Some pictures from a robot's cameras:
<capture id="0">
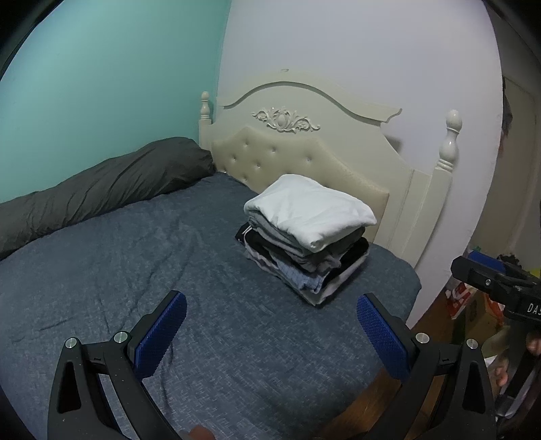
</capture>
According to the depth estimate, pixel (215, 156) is 1.28 m from the camera.
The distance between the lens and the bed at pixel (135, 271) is 0.57 m.
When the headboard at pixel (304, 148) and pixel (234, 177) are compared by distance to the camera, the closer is the headboard at pixel (304, 148).
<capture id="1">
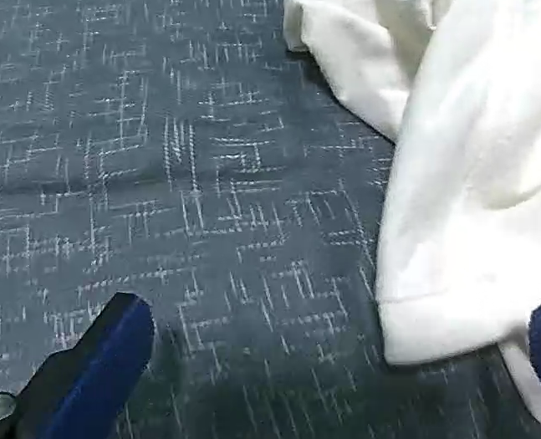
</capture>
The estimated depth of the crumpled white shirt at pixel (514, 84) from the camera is 0.14 m.
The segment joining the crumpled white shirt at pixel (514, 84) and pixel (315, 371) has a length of 0.11 m.
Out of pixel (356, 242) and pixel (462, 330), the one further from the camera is pixel (356, 242).
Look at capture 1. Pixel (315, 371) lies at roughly 0.16 m from the camera.
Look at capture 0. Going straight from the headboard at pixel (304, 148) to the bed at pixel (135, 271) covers 0.80 m.
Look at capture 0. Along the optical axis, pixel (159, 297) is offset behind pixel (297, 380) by 0.15 m.
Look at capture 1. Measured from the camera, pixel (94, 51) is 0.21 m away.
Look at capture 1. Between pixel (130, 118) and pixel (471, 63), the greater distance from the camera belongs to pixel (130, 118).
